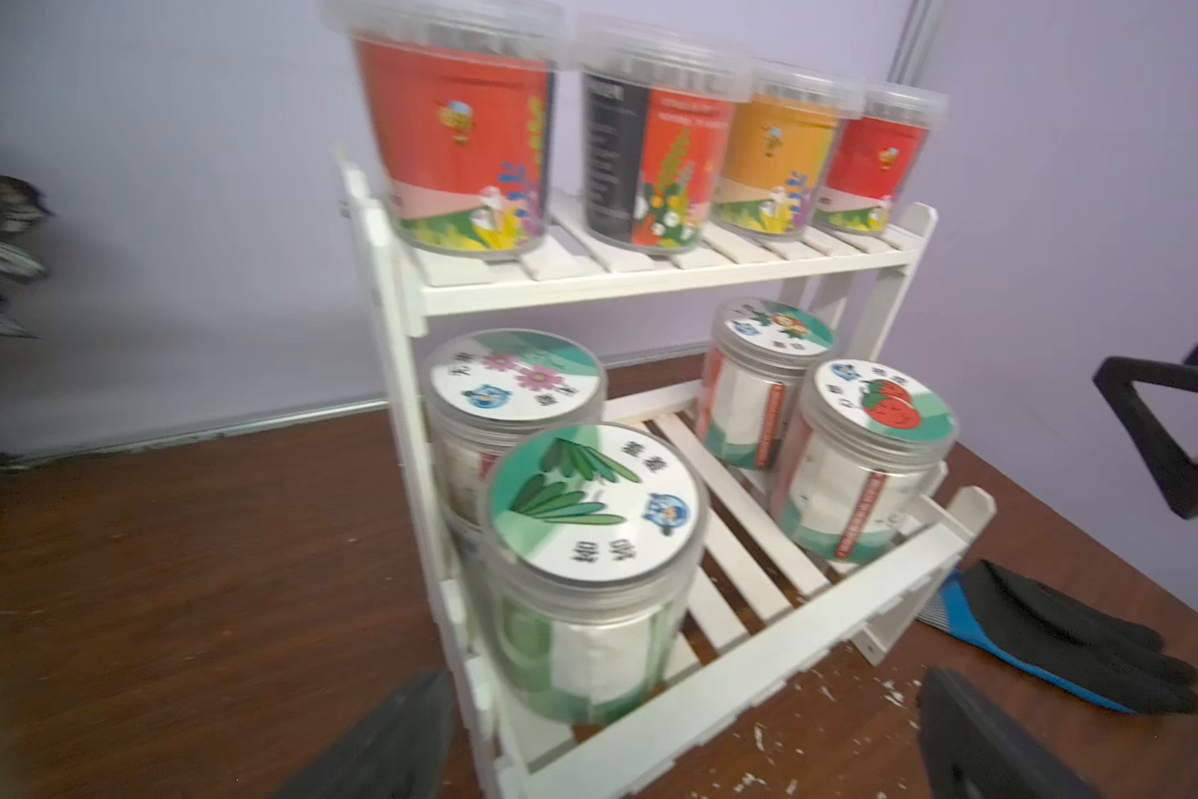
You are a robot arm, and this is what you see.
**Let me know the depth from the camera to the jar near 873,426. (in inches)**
Roughly 9.2 inches from the viewpoint.

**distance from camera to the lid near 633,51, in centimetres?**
Approximately 15.3 centimetres.

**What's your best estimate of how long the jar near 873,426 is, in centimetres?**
I'd put the jar near 873,426 at 11.0 centimetres.

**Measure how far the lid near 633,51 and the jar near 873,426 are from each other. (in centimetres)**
Straight line: 17.9 centimetres.

